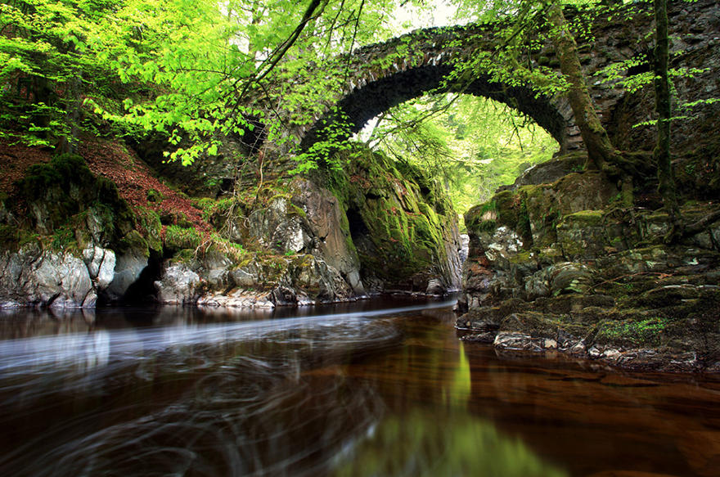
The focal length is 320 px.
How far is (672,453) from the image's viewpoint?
4.26 feet

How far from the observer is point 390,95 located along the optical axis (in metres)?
11.2

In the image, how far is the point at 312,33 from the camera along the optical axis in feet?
15.8

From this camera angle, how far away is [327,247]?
1008cm

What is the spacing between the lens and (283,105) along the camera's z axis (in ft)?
19.6

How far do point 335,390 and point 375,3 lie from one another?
6497 millimetres

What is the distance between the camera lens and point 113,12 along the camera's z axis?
8742 millimetres

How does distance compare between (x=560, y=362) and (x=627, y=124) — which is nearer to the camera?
(x=560, y=362)

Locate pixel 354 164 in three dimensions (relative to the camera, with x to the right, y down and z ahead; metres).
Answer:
(-0.23, -3.23, 13.91)

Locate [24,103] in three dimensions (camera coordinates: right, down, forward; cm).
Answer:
(-942, -379, 893)

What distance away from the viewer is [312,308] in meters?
8.02

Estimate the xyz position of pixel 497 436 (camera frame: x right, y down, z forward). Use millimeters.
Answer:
(669, 967, 1552)

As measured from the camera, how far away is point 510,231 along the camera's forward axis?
5973 mm

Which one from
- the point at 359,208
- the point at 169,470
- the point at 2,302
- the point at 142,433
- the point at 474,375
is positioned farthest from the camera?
the point at 359,208

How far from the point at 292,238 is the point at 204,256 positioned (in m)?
2.33

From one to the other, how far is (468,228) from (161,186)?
10.1m

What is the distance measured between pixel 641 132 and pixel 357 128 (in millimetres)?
8835

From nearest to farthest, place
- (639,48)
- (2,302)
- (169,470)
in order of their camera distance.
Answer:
(169,470) → (2,302) → (639,48)

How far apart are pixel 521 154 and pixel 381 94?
8926mm

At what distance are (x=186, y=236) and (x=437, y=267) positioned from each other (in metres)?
9.48

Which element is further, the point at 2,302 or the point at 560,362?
the point at 2,302

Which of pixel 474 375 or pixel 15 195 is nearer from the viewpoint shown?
pixel 474 375

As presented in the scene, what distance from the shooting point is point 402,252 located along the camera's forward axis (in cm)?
1327
